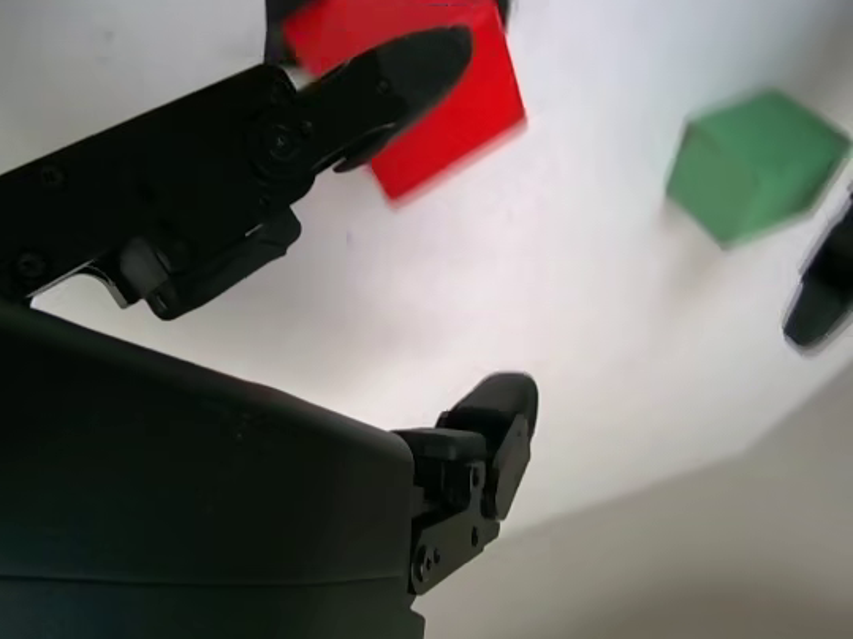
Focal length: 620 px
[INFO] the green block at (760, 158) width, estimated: 0.069 metres.
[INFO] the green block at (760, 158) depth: 0.266 metres.
